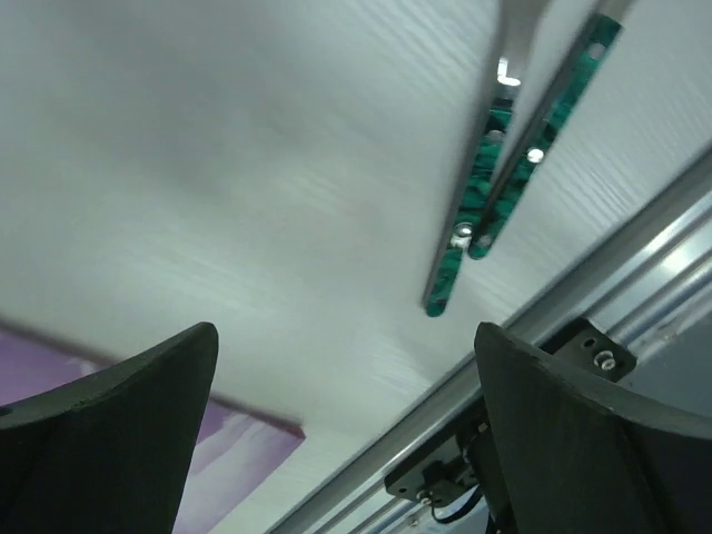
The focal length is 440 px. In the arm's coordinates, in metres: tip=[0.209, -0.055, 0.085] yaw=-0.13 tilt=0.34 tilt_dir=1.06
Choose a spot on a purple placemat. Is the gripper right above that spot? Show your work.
Purple placemat: pixel (240, 447)
Going straight down, the gripper lands at: (326, 233)
Offset right in the image ≈ -0.060 m
Offset up in the image ≈ -0.153 m
Image right, in the arm's axes = (cos(yaw), sin(yaw)) = (cos(-0.13), sin(-0.13)) = (0.992, -0.130)
Image up, in the arm's axes = (-sin(yaw), cos(yaw)) = (0.130, 0.992)
Move = offset right × image right + offset up × image up = -0.060 × (0.992, -0.130) + (-0.153) × (0.130, 0.992) = (-0.079, -0.144) m
Goal = tip + move = (0.209, -0.055) + (-0.079, -0.144) = (0.130, -0.199) m
Distance to move = √((-0.079)² + (-0.144)²) = 0.164 m
Lined up (within 0.02 m)? 0.164 ≥ 0.02, so no
